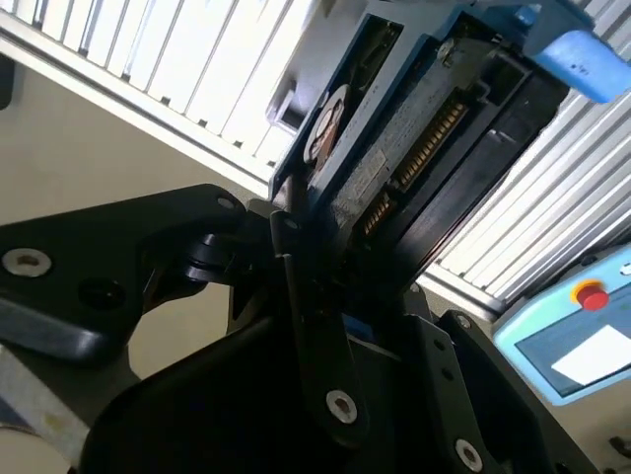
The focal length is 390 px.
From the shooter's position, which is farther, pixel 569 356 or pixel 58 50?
pixel 569 356

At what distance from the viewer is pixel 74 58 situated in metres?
0.367

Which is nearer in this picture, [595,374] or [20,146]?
[595,374]

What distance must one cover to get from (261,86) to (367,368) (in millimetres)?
343

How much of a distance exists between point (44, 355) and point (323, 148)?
0.122 m

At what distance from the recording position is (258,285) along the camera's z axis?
0.112 m

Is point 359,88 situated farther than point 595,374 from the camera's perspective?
No

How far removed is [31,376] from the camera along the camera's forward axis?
0.194 feet

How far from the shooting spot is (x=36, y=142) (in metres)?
1.283

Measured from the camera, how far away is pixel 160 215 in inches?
3.66

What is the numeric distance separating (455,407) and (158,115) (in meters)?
0.399

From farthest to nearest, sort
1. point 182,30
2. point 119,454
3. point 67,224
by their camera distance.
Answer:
point 182,30 > point 67,224 > point 119,454

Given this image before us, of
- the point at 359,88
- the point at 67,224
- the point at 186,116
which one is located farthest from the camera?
the point at 186,116

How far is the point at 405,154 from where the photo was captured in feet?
0.345

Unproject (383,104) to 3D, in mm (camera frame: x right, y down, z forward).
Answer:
(22, -41, 123)

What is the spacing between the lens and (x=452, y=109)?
0.096 m

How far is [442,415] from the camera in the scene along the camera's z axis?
7.5cm

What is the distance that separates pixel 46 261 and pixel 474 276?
49.7 centimetres

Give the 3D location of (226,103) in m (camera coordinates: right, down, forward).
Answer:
(-0.087, -0.131, 0.387)

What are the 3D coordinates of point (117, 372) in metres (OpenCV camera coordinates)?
(-0.033, 0.023, 0.066)

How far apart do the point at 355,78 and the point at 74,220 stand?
124mm

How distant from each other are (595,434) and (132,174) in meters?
2.542

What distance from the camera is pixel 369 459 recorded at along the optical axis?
0.219 feet
